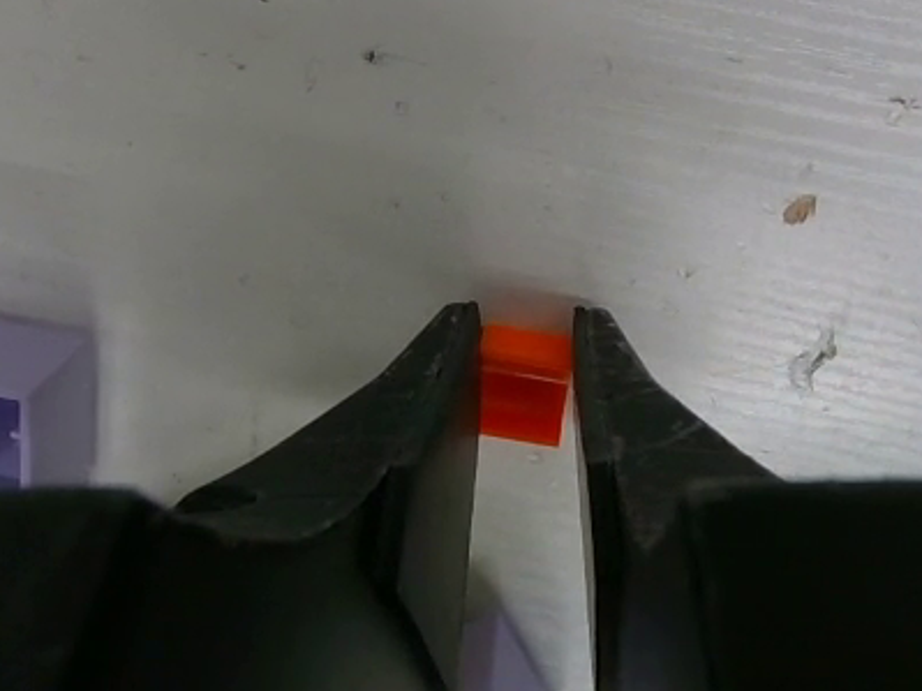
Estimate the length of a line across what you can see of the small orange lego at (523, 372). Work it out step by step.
True size ≈ 1.8 cm
Opposite edges: (513, 438), (530, 331)
Size in pixels = √((530 − 513)² + (438 − 331)²) = 108 px
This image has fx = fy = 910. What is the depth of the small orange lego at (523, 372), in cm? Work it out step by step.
Depth = focal length × true size ÷ size in pixels = 910 × 1.8 ÷ 108 = 15.2 cm
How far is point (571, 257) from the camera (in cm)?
14.6
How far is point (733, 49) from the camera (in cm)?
13.5
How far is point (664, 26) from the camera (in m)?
0.134
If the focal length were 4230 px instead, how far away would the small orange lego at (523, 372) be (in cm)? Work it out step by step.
Depth = focal length × true size ÷ size in pixels = 4230 × 1.8 ÷ 108 = 70.5 cm
